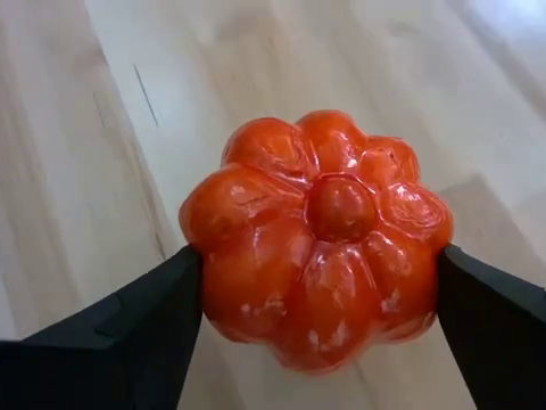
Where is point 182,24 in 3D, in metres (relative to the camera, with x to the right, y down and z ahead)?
(-0.048, -0.096, 0.198)

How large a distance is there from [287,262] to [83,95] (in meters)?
0.15

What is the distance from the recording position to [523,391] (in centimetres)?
6.8

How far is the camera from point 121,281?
0.511 feet

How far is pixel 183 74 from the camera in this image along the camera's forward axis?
7.39 inches

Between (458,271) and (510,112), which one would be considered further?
(510,112)

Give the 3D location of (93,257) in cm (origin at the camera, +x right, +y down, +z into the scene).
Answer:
(-7.5, 2.2, 16.0)

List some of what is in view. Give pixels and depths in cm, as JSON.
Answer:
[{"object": "orange pumpkin", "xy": [316, 240], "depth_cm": 9.4}]

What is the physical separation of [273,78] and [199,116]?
0.04 metres

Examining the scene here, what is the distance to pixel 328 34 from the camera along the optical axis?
19.1 cm

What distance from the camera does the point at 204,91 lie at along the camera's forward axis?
0.18 m

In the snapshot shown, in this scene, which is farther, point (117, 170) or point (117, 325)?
point (117, 170)

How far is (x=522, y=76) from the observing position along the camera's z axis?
17.7cm

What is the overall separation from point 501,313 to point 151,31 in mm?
202

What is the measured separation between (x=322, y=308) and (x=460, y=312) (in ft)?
0.11

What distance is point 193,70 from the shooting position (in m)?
0.19

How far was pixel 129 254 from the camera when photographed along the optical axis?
15.9 centimetres
